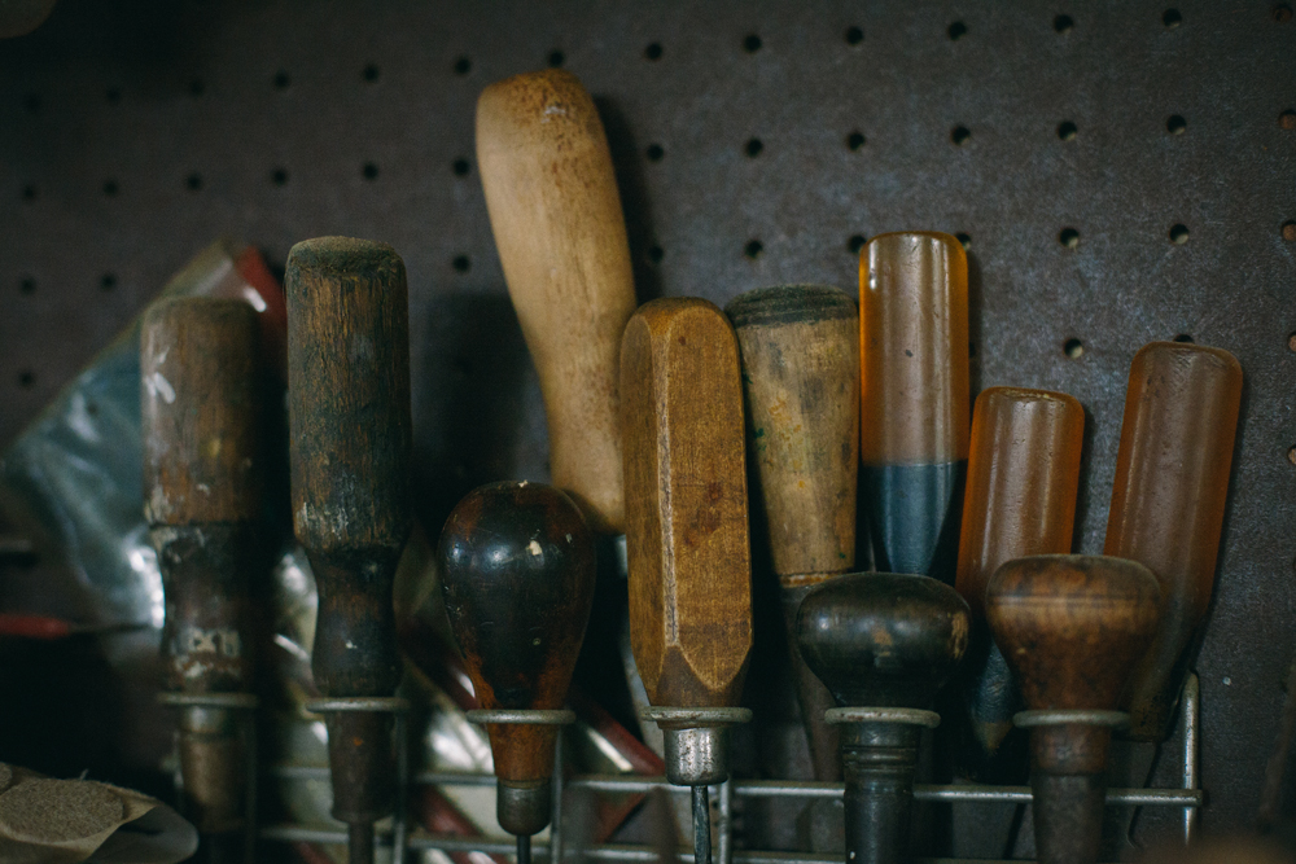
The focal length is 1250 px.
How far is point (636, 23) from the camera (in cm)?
36.3
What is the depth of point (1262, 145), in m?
0.319
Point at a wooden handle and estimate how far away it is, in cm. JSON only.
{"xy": [563, 268], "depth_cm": 32.4}
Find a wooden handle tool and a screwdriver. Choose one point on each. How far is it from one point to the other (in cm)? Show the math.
Wooden handle tool: pixel (206, 535), depth ≈ 32.8 cm
Screwdriver: pixel (802, 456), depth ≈ 30.9 cm
Gap in the image plane ≈ 15.6 cm
Depth gap = 32.8 - 30.9 = 1.9 cm
Total distance = √(gap in the image plane² + depth gap²) = √(15.6² + 1.9²) = 15.7 cm
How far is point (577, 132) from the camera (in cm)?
32.8
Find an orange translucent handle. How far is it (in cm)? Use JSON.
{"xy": [1173, 501], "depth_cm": 29.7}
